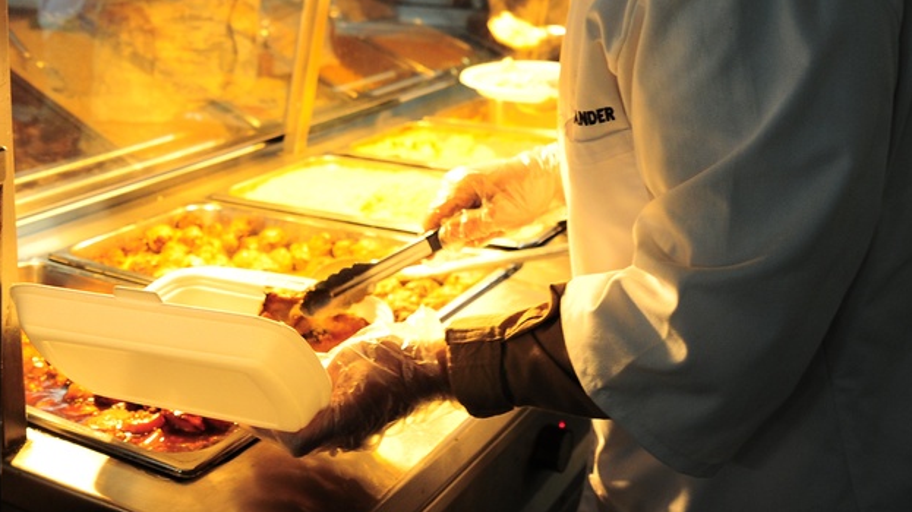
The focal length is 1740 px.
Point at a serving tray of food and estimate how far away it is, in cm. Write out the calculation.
Location: (267, 255)
Endpoints: (60, 250), (504, 277)
Apparent span = sqrt((504 - 60)**2 + (277 - 250)**2) = 445 px
Real span ~ 47.8 cm
Distance = focal length * real span / apparent span = 1740 * 47.8 / 445 = 186.9 cm
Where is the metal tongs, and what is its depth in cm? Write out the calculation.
Location: (406, 258)
Endpoints: (306, 290), (564, 240)
Apparent span = sqrt((564 - 306)**2 + (290 - 240)**2) = 263 px
Real span ~ 24.1 cm
Distance = focal length * real span / apparent span = 1740 * 24.1 / 263 = 159.4 cm
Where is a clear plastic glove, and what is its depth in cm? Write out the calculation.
Location: (375, 386)
Endpoints: (292, 454), (442, 331)
Apparent span = sqrt((442 - 292)**2 + (454 - 331)**2) = 194 px
Real span ~ 15.3 cm
Distance = focal length * real span / apparent span = 1740 * 15.3 / 194 = 137.2 cm
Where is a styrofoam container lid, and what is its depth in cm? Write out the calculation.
Location: (185, 345)
Endpoints: (18, 316), (325, 372)
Apparent span = sqrt((325 - 18)**2 + (372 - 316)**2) = 312 px
Real span ~ 23.3 cm
Distance = focal length * real span / apparent span = 1740 * 23.3 / 312 = 129.9 cm
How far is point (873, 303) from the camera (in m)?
1.276
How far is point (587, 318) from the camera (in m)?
1.275
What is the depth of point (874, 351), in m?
1.282
